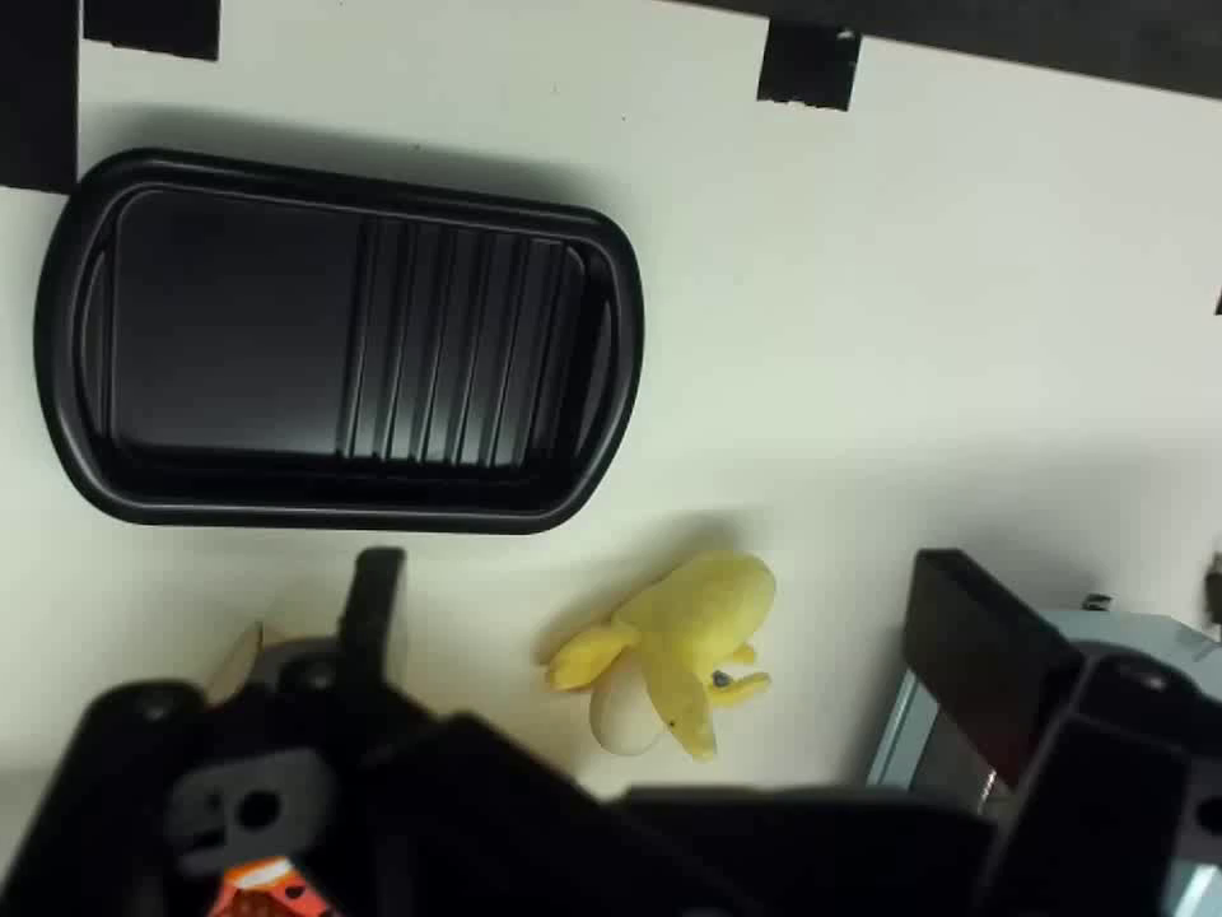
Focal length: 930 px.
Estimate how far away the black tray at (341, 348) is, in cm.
40.5
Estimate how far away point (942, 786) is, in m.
0.575
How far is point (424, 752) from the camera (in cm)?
9.3
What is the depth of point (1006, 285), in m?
0.509
